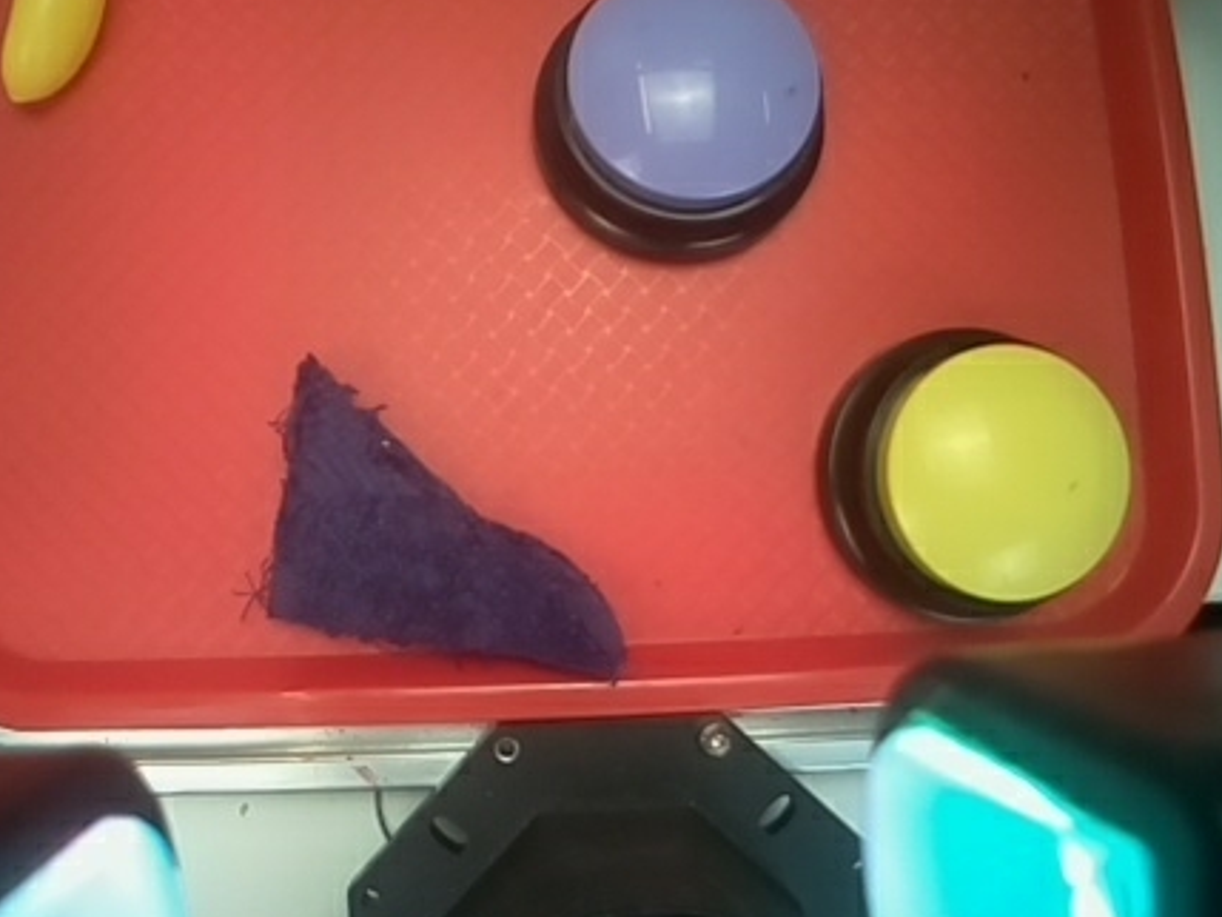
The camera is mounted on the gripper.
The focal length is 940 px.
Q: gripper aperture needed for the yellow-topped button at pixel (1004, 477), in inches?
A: Width-wise, the yellow-topped button at pixel (1004, 477) comes in at 2.7 inches.
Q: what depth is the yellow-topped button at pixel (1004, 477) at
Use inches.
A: The yellow-topped button at pixel (1004, 477) lies at roughly 9.8 inches from the camera.
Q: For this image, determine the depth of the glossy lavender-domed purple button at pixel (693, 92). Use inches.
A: The photo places the glossy lavender-domed purple button at pixel (693, 92) at a depth of 10.3 inches.
